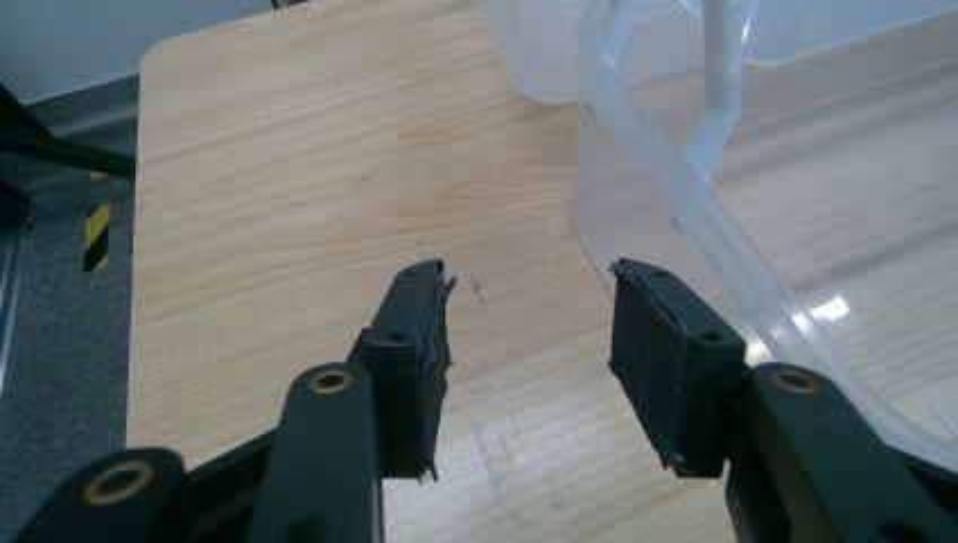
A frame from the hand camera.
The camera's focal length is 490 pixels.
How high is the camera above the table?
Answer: The lens's height over the table is 21.0 cm.
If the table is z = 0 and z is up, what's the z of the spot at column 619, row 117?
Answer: The spot at column 619, row 117 is 9.5 cm above the table.
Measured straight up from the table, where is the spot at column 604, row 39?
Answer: Measured up from the table, the spot at column 604, row 39 is at 10.4 cm.
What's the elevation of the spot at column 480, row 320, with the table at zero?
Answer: Relative to the table, the height of the spot at column 480, row 320 is 0.0 cm.
